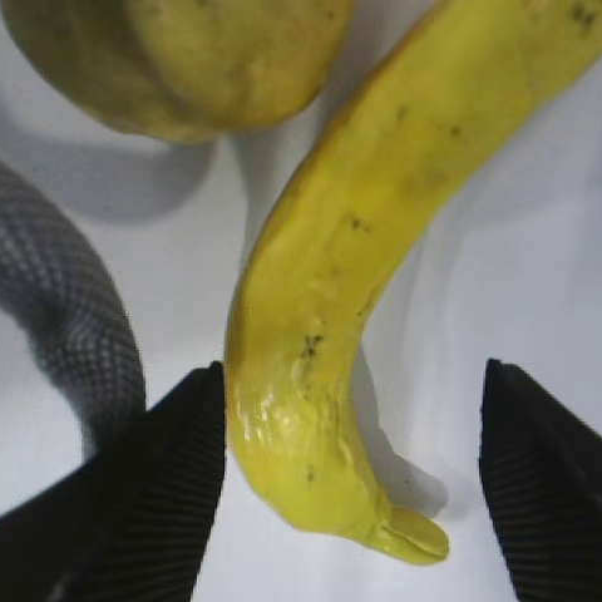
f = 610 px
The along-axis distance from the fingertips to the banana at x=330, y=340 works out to 3.3 centimeters.
